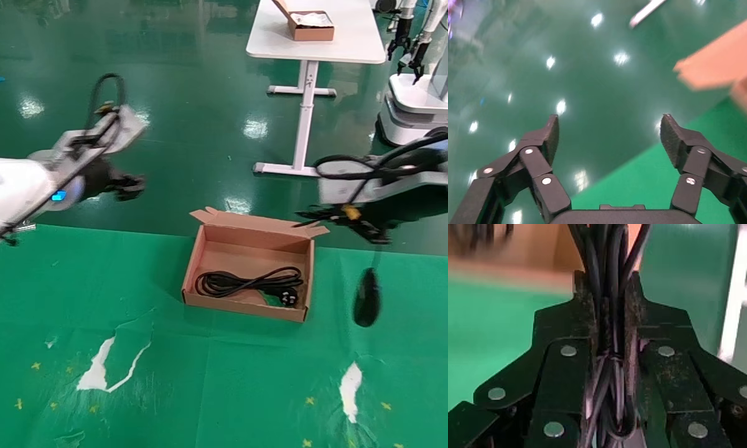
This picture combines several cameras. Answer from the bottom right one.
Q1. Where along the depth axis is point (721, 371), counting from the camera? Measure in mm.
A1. 110 mm.

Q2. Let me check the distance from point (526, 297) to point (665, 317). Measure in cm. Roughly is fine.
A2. 32 cm.

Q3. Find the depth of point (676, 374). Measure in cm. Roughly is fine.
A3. 11 cm.

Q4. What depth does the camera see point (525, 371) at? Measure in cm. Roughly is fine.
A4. 11 cm.

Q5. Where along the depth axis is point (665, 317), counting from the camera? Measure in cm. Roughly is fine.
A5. 13 cm.

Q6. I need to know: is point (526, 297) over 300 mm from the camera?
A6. Yes.

